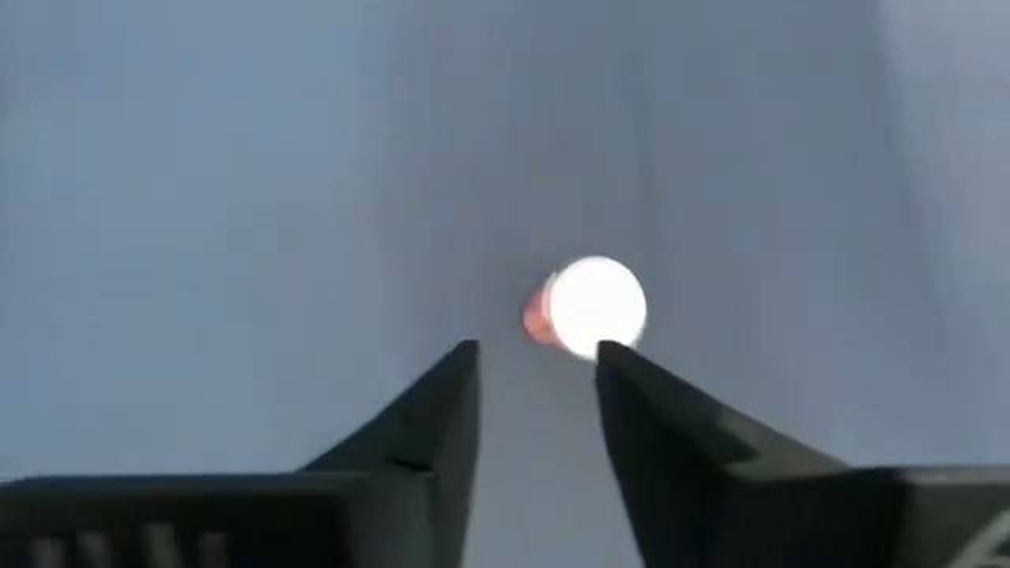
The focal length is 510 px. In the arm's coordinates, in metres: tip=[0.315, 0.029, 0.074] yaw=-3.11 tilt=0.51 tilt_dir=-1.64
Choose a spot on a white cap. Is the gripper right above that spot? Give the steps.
White cap: at (592, 308)
Going straight down, the gripper lands at: (517, 363)
Gap right in the picture: about 0.013 m
Gap up in the picture: about 0.016 m
Picture right, in the arm's axes = (cos(yaw), sin(yaw)) = (cos(-3.11), sin(-3.11)) = (-1.000, -0.032)
Picture up, in the arm's axes = (-sin(yaw), cos(yaw)) = (0.032, -1.000)
Move = gap right * picture right + gap up * picture up = 0.013 * (-1.000, -0.032) + 0.016 * (0.032, -1.000) = (-0.012, -0.016) m
Target = tip + move = (0.315, 0.029) + (-0.012, -0.016) = (0.303, 0.013) m
Length of the move = sqrt((-0.012)^2 + (-0.016)^2) = 0.02000 m
Lined up (within 0.02 m)? 0.02000 >= 0.02, so no
